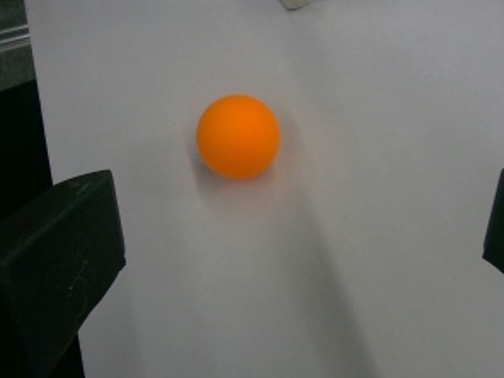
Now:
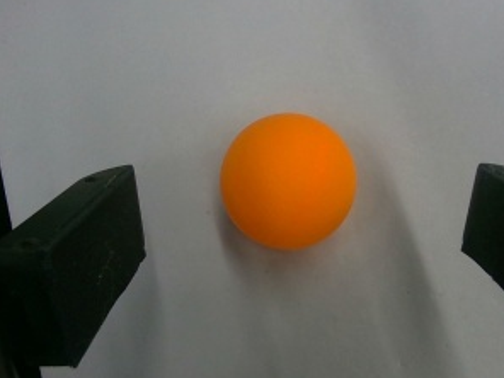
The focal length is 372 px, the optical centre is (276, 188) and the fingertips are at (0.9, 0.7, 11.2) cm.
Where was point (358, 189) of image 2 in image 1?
[281, 141]
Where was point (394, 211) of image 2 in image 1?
[308, 160]
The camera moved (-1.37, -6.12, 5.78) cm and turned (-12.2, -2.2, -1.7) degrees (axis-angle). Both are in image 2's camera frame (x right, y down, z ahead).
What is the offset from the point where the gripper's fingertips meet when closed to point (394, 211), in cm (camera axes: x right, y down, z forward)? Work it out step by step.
Match in image 1: (308, 160)
Lens distortion: small
Corrected for the turn = (308, 160) rotated by (12.2, 2.2, 1.7) degrees = (326, 79)
Parallax in y = 79 − 211 = -132 px
Pixels from centre = 79 − 188 = -109 px
Depth = (focal length × move down − pixels from centre × move ahead) ÷ parallax = (372 × (-6.12) − (-109) × 5.78) ÷ (-132) = (-2276.64 − (-630.02)) ÷ (-132) = -1646.62 ÷ (-132) = 12.5 cm
Right of the camera = (x − centre x) × depth ÷ focal length = (394 − 276) × 12.5 ÷ 372 = 4.0 cm
Down from the camera = (y − centre y) × depth ÷ focal length = (211 − 188) × 12.5 ÷ 372 = 0.8 cm
From the fingertips = (right, down, depth) − fingertips = (4.0, 0.8, 12.5) − (0.9, 0.7, 11.2) = (3.1, 0.1, 1.3) cm
Would closing now pinch that exact spot? maybe
